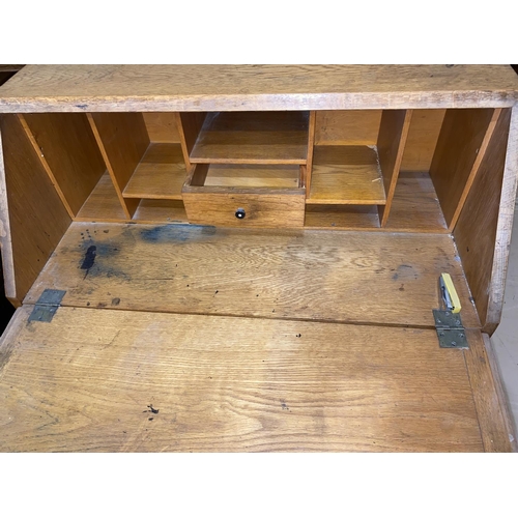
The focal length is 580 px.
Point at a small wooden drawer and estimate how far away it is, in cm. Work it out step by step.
Pixel: (242, 203)
Edges: (182, 197), (304, 208)
Apparent size = sqrt((304 - 182)^2 + (208 - 197)^2) = 122 px
Real size: about 22.4 cm
Distance = focal length * real size / apparent size = 580 * 22.4 / 122 = 106.5 cm
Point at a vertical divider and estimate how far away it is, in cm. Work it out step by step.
Pixel: (460, 156)
Edges: (449, 229), (475, 108)
Apparent size = sqrt((475 - 449)^2 + (229 - 108)^2) = 124 px
Real size: about 22.1 cm
Distance = focal length * real size / apparent size = 580 * 22.1 / 124 = 103.4 cm
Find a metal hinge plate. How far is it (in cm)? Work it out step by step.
Pixel: (450, 329)
Edges: (438, 310), (460, 348)
Apparent size = sqrt((460 - 438)^2 + (348 - 310)^2) = 44 px
Real size: about 7.2 cm
Distance = focal length * real size / apparent size = 580 * 7.2 / 44 = 94.9 cm
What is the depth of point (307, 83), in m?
0.888
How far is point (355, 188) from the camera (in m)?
1.080
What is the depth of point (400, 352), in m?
0.933
